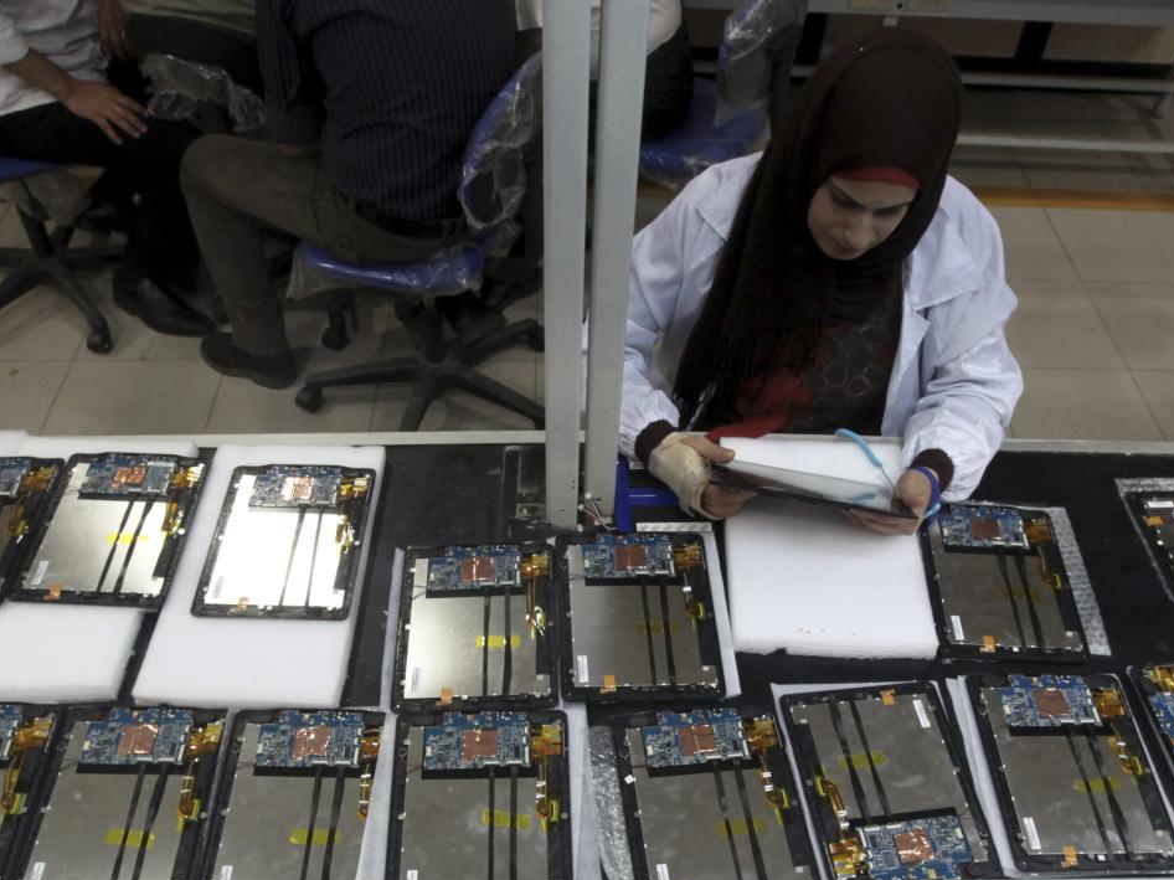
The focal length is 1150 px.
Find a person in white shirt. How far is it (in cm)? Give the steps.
Pixel: (829, 289)
Endpoints: (710, 516), (948, 55)
Size in the image = sqrt((948 - 710)^2 + (516 - 55)^2) = 519 px
Actual size ≈ 68.8 cm
Depth = focal length * actual size / size in the image = 1150 * 68.8 / 519 = 152.4 cm
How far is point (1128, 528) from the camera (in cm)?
150.0
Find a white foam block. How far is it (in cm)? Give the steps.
Pixel: (46, 631)
Endpoints: (5, 699), (148, 440)
Size in the image = sqrt((148 - 5)^2 + (699 - 440)^2) = 296 px
Actual size ≈ 32.1 cm
Depth = focal length * actual size / size in the image = 1150 * 32.1 / 296 = 124.7 cm
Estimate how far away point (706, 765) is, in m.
1.247
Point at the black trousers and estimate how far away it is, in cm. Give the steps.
Pixel: (120, 174)
Endpoints: (32, 107), (199, 248)
Size in the image = sqrt((199 - 32)^2 + (248 - 107)^2) = 219 px
Actual size ≈ 47.4 cm
Depth = focal length * actual size / size in the image = 1150 * 47.4 / 219 = 248.9 cm
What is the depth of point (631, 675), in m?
1.292
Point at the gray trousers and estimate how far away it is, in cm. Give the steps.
Pixel: (277, 204)
Endpoints: (181, 179), (415, 261)
Size in the image = sqrt((415 - 181)^2 + (261 - 179)^2) = 248 px
Actual size ≈ 47.1 cm
Depth = focal length * actual size / size in the image = 1150 * 47.1 / 248 = 218.4 cm
